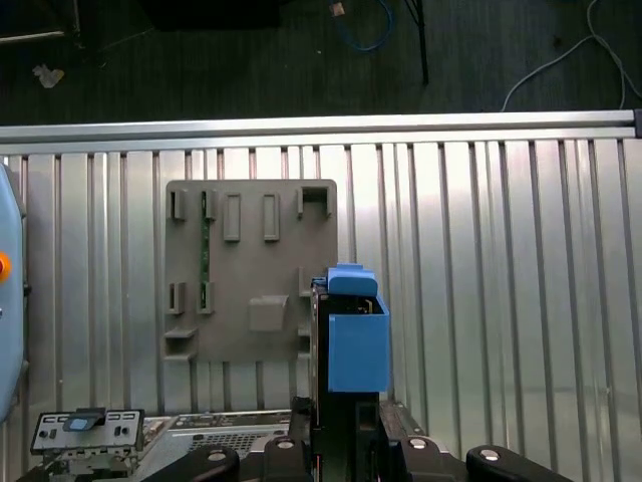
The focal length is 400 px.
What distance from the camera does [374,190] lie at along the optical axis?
49.6 cm

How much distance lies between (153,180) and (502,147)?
1.453ft

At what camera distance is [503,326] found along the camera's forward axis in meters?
0.493

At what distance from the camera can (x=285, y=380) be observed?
0.477 meters

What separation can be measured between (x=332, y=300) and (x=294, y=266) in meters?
0.344

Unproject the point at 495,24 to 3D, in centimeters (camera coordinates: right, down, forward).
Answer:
(61.1, -77.9, 138.1)

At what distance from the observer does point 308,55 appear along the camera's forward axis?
1.337m

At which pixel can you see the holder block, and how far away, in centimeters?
(252, 265), 47.5 centimeters

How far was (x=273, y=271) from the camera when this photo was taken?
47.6 centimetres

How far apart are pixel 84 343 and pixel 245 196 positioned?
261 millimetres

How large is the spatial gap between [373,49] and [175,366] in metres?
1.248

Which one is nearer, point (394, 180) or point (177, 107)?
point (394, 180)

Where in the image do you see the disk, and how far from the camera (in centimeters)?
[353,336], 12.5 centimeters

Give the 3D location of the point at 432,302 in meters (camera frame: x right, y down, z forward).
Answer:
(0.138, 0.070, 0.492)

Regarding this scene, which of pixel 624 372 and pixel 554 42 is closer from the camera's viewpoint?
pixel 624 372

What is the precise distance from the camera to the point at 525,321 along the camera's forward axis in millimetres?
495

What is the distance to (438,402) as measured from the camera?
48.5cm

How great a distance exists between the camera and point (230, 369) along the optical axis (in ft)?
1.558
